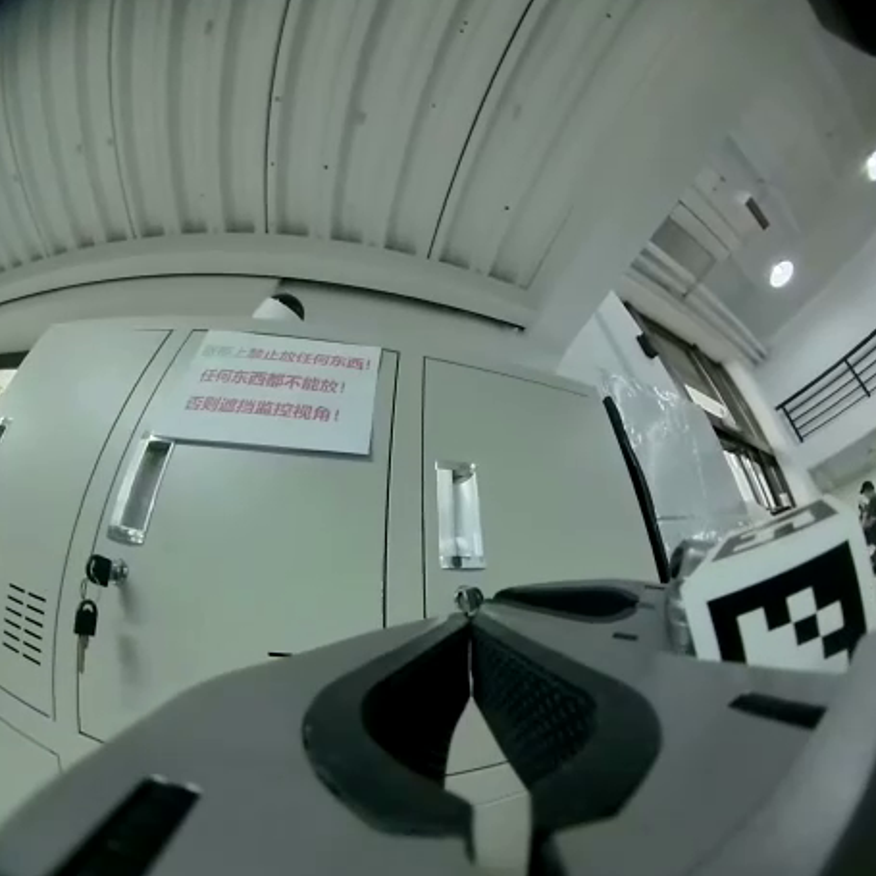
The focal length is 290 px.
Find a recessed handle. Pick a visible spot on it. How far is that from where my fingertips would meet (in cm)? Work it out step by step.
Where the fingertips would meet: at (487, 603), depth ≈ 11.0 cm
Recessed handle: at (457, 511), depth ≈ 27.3 cm
Forward = object depth − fingertip depth = 27.3 − 11.0 = 16.3 cm
Right of the fingertips ≈ -1.7 cm
Down from the fingertips ≈ -1.4 cm
Total distance = √(forward² + right² + down²) = √(16.3² + (-1.7)² + (-1.4)²) = 16.4 cm
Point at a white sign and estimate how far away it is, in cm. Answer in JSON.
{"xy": [268, 391], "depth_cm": 25.9}
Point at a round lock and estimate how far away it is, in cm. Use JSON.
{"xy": [464, 597], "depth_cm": 23.1}
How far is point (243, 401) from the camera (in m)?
0.244
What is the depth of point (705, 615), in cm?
7.3
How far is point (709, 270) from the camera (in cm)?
299.3
